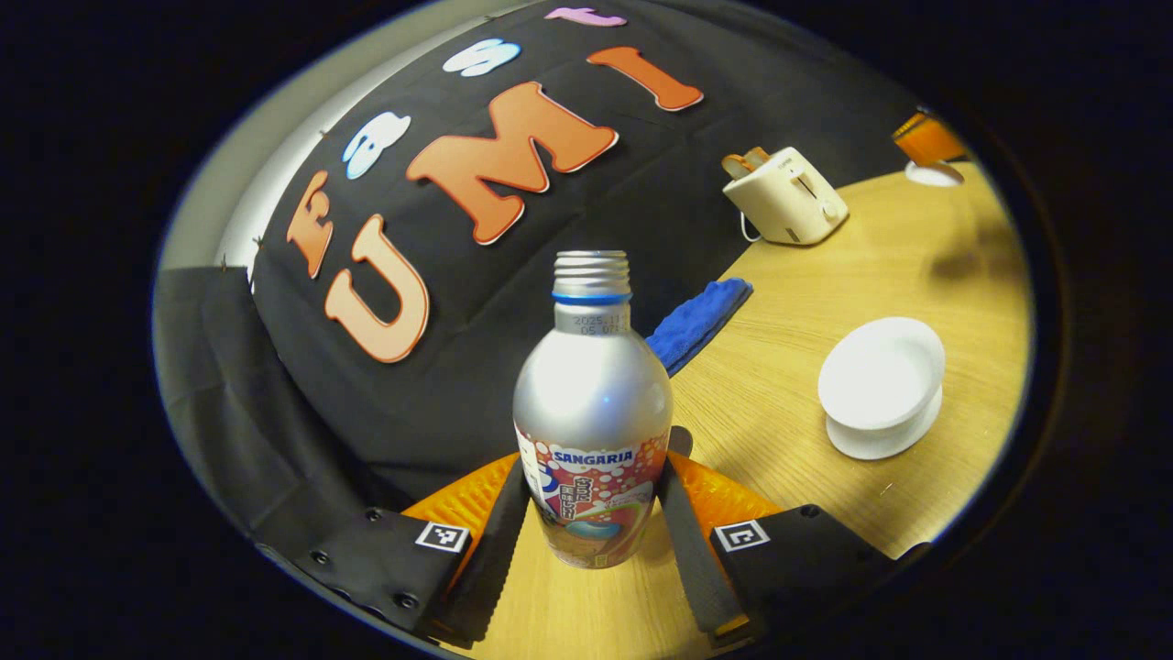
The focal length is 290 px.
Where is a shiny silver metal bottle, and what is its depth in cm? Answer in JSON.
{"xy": [592, 395], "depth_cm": 9.0}
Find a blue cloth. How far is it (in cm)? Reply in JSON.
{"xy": [690, 326], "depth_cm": 42.1}
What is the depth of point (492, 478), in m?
0.109
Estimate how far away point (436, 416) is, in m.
0.582
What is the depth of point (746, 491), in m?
0.089
